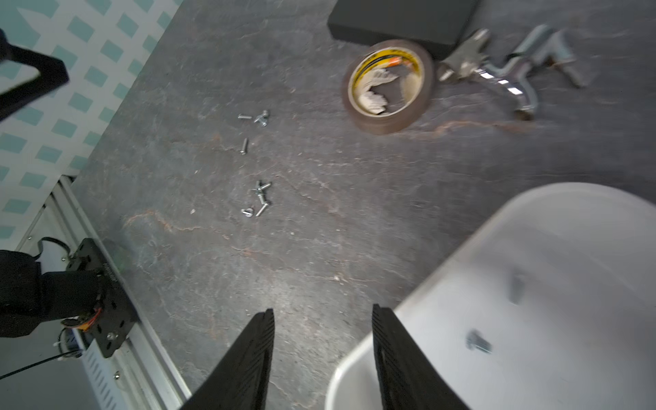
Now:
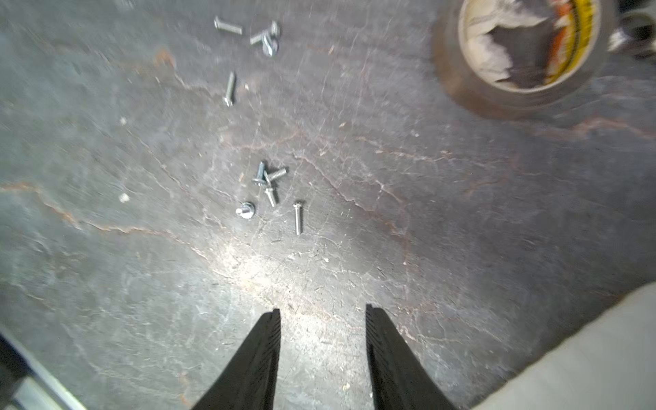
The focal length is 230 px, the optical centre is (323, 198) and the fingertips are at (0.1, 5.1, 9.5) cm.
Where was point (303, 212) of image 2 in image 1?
[279, 206]
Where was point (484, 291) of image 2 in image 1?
[390, 243]
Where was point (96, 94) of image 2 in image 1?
[186, 161]
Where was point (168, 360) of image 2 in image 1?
[205, 306]
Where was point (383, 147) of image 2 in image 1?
[322, 161]
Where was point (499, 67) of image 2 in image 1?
[378, 106]
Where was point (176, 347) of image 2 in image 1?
[210, 297]
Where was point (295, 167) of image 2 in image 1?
[275, 181]
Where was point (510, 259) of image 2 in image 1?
[405, 219]
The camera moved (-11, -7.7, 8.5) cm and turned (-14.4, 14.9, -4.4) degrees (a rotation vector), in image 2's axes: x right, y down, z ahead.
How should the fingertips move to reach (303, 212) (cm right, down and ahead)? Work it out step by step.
In image 1: (279, 206)
Lens distortion: small
Corrected for the turn = (279, 206) rotated by (14.4, -14.9, 4.4) degrees = (212, 139)
Parallax in x = 212 − 303 = -91 px
Pixels from centre = 212 − 323 = -111 px
Depth = (focal length × move right − pixels from centre × move ahead) ÷ parallax = (230 × (-11) − (-111) × 8.5) ÷ (-91) = (-2530 − (-943.5)) ÷ (-91) = -1586.5 ÷ (-91) = 17.4 cm
Right of the camera = (x − centre x) × depth ÷ focal length = (303 − 323) × 17.4 ÷ 230 = -1.5 cm
Down from the camera = (y − centre y) × depth ÷ focal length = (212 − 198) × 17.4 ÷ 230 = 1.1 cm
From the fingertips = (right, down, depth) − fingertips = (-1.5, 1.1, 17.4) − (0.1, 5.1, 9.5) = (-1.6, -4.0, 7.9) cm
Would the fingertips close on that exact spot? no
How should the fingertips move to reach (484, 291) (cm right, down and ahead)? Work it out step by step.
In image 1: (390, 243)
Lens distortion: small
Corrected for the turn = (390, 243) rotated by (14.4, -14.9, 4.4) degrees = (326, 186)
Parallax in x = 326 − 484 = -158 px
Pixels from centre = 326 − 323 = 3 px
Depth = (focal length × move right − pixels from centre × move ahead) ÷ parallax = (230 × (-11) − 3 × 8.5) ÷ (-158) = (-2530 − 25.5) ÷ (-158) = -2555.5 ÷ (-158) = 16.2 cm
Right of the camera ≈ 11.4 cm
Down from the camera ≈ 6.2 cm
From the fingertips = (right, down, depth) − fingertips = (11.4, 6.2, 16.2) − (0.1, 5.1, 9.5) = (11.3, 1.1, 6.7) cm
Would the fingertips close on that exact spot? no
